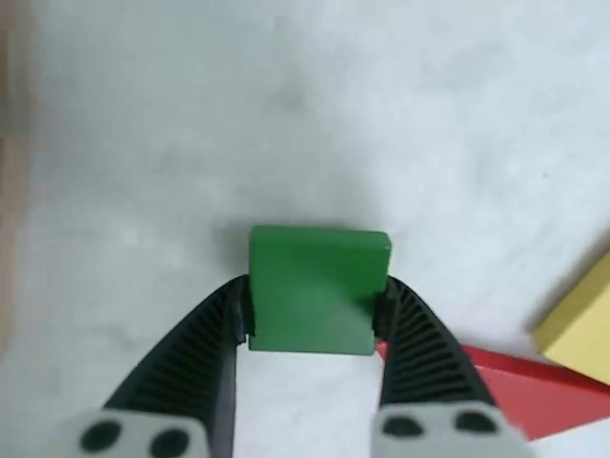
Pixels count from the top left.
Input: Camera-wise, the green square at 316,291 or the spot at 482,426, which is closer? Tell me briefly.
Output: The spot at 482,426 is closer.
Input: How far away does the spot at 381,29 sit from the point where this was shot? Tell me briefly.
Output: Around 10.4 centimeters.
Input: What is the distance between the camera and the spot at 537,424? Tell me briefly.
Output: Roughly 15.1 centimeters.
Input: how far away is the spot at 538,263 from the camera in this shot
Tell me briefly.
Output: 12.9 centimeters from the camera.
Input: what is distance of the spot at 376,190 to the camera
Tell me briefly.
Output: Its depth is about 12.2 centimeters.
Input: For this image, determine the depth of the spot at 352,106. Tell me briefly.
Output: I'd estimate 11.3 centimeters.
